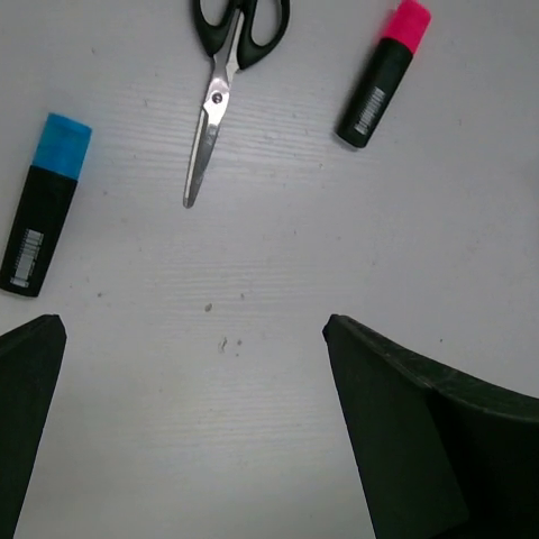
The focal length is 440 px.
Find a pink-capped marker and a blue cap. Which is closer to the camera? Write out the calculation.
Pink-capped marker: pixel (402, 36), depth ≈ 29.8 cm
Blue cap: pixel (65, 139), depth ≈ 24.8 cm
Compare the depths: 24.8 < 29.8
Answer: blue cap
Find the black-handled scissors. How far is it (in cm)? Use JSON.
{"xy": [227, 42], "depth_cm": 27.8}
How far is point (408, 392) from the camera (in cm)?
9.0
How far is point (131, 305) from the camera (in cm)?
27.8
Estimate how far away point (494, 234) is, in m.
0.35
